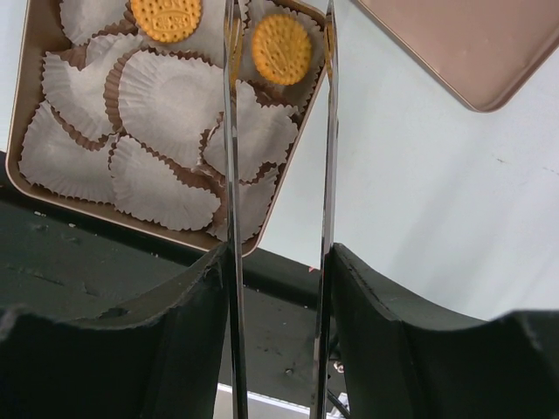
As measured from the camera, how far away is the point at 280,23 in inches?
9.55

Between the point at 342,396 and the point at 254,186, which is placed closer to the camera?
the point at 254,186

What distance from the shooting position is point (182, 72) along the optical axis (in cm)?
25.2

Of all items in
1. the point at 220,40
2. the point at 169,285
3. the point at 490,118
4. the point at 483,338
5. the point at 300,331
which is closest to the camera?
the point at 483,338

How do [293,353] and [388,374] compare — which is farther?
[293,353]

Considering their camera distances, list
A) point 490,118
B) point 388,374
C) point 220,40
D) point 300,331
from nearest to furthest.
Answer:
1. point 388,374
2. point 220,40
3. point 490,118
4. point 300,331

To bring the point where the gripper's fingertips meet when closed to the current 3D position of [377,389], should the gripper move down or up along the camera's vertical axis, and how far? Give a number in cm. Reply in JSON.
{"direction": "down", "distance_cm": 2.3}

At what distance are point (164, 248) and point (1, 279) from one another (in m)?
0.151

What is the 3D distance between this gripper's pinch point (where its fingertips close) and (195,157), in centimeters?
15.5

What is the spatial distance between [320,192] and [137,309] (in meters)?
0.244

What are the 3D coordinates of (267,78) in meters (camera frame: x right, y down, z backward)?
(-0.012, -0.100, -0.255)

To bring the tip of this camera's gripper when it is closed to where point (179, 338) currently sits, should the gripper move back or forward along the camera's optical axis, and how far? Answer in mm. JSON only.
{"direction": "back", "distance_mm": 74}

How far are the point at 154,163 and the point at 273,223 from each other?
0.116 meters

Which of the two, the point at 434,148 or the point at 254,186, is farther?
the point at 434,148

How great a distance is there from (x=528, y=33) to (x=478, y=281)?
229 mm

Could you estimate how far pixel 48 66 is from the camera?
0.234 m

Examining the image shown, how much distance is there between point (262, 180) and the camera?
276mm

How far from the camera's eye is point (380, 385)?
0.240ft

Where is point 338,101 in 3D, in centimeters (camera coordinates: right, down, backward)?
(4.6, -9.2, -28.5)

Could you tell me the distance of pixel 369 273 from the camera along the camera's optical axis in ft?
0.350

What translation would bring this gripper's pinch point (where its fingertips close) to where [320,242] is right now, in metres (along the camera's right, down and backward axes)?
(0.037, 0.012, -0.177)

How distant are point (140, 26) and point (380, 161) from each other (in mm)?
214

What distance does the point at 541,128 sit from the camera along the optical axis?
301 millimetres

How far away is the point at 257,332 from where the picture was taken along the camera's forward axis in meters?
0.348

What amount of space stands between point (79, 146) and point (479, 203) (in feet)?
1.158

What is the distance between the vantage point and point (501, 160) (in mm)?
309

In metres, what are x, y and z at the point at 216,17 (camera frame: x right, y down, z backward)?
(-0.050, -0.144, -0.252)
